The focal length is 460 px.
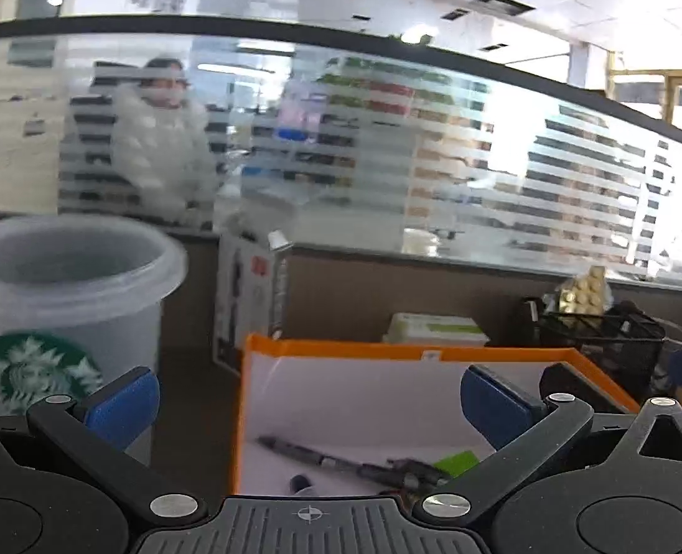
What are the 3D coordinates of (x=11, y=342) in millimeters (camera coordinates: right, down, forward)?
(-168, 36, 193)

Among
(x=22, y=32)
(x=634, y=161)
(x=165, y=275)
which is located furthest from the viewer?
(x=634, y=161)

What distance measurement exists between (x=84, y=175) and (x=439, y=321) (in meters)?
0.41

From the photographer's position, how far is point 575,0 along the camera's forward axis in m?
3.43

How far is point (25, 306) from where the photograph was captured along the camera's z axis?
0.18 metres

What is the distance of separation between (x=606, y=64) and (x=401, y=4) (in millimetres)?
2643

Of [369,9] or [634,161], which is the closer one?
[634,161]

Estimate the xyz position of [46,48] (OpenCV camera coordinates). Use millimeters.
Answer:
(-304, -237, 370)

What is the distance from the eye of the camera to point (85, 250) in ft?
0.98

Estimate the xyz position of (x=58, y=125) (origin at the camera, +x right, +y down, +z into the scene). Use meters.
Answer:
(-0.294, -0.157, 0.402)

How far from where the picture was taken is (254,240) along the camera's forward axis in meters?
0.41

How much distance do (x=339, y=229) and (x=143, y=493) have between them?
0.42 m

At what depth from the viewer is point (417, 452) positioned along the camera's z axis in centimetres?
38.4

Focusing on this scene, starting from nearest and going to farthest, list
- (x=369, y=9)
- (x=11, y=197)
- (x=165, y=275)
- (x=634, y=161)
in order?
(x=165, y=275)
(x=11, y=197)
(x=634, y=161)
(x=369, y=9)

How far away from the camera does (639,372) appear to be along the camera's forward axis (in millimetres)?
455

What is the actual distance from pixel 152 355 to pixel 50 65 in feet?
1.12

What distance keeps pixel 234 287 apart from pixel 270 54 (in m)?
0.23

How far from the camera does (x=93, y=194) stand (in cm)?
43.3

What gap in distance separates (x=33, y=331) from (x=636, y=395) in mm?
592

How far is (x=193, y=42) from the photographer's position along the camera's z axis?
0.39 metres

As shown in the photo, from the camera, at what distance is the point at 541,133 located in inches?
18.27

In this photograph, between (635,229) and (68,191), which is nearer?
(68,191)

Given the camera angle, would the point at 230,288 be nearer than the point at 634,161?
Yes
